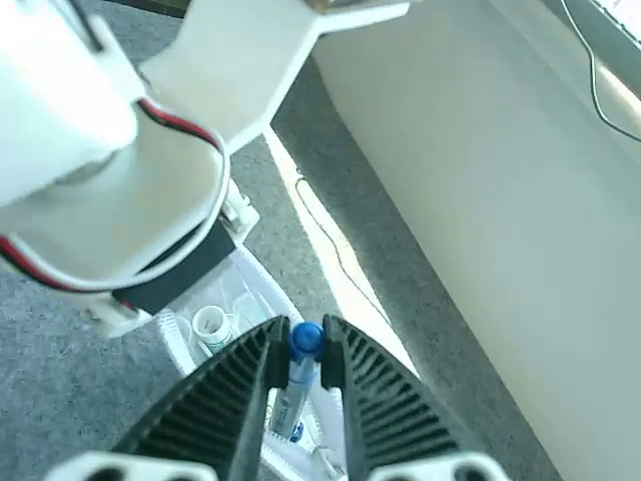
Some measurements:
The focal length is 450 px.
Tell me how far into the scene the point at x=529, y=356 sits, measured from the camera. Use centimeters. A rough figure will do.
47 centimeters.
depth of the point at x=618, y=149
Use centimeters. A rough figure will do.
38 centimeters.
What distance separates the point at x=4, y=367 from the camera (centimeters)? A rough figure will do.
28 centimeters.
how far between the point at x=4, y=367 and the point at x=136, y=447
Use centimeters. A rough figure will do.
27 centimeters.
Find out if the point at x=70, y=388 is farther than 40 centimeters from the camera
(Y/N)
N.
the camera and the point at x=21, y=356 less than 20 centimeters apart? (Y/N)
N.
